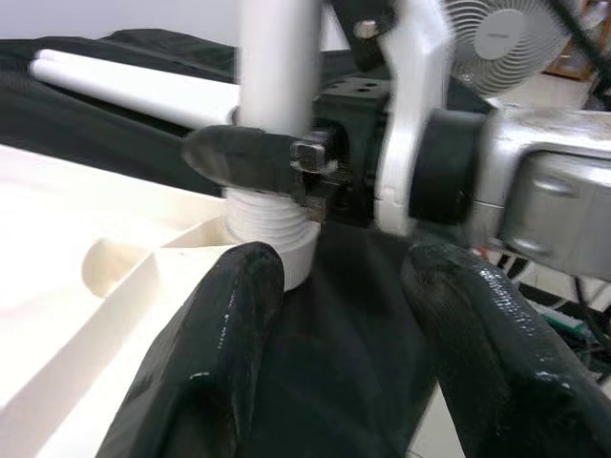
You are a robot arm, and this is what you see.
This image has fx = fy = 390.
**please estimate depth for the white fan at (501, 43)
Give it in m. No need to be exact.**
0.63 m

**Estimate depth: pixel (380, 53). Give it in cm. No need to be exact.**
13 cm

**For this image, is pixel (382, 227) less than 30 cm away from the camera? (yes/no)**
yes

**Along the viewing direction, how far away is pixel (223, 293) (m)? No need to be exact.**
0.07 m

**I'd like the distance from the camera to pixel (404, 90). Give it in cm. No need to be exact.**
13 cm

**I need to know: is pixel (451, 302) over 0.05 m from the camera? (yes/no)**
yes

